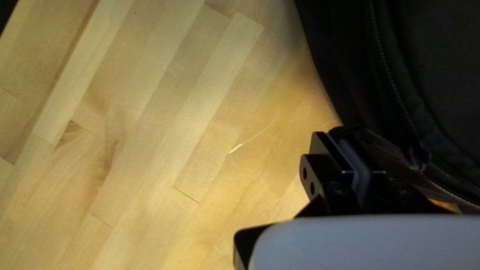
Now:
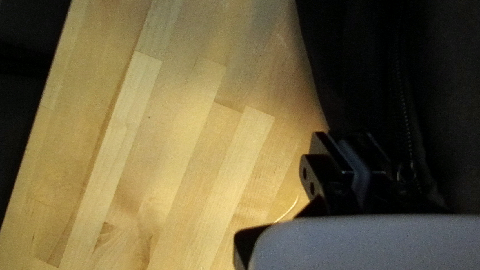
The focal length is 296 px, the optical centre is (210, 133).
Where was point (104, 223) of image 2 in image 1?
[70, 122]
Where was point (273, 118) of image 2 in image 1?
[262, 28]
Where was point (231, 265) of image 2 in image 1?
[196, 182]
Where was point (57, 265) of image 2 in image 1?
[13, 162]
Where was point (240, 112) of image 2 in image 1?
[230, 17]
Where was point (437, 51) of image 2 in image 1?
out of view
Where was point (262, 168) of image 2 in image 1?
[244, 79]
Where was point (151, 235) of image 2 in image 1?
[117, 140]
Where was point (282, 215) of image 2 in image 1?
[257, 134]
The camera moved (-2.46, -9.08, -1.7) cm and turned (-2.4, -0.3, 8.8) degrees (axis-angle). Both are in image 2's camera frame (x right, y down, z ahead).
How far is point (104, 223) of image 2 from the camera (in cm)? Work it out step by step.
Same point in image 1: (70, 122)
Lens distortion: small
Corrected for the turn = (70, 122) rotated by (2.4, 0.3, -8.8) degrees = (71, 131)
Parallax in y = 131 − 223 = -92 px
Pixels from centre = 131 − 133 = -2 px
Depth = (focal length × move down − pixels from centre × move ahead) / parallax = (296 × (-9.08) − (-2) × (-1.7)) / (-92) = (-2687.68 − 3.4) / (-92) = -2691.08 / (-92) = 29.3 cm
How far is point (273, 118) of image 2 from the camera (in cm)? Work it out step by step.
Same point in image 1: (262, 28)
Lens distortion: small
Corrected for the turn = (262, 28) rotated by (2.4, 0.3, -8.8) degrees = (247, 7)
Parallax in y = 7 − 118 = -111 px
Pixels from centre = 7 − 133 = -126 px
Depth = (focal length × move down − pixels from centre × move ahead) / parallax = (296 × (-9.08) − (-126) × (-1.7)) / (-111) = (-2687.68 − 214.2) / (-111) = -2901.88 / (-111) = 26.1 cm
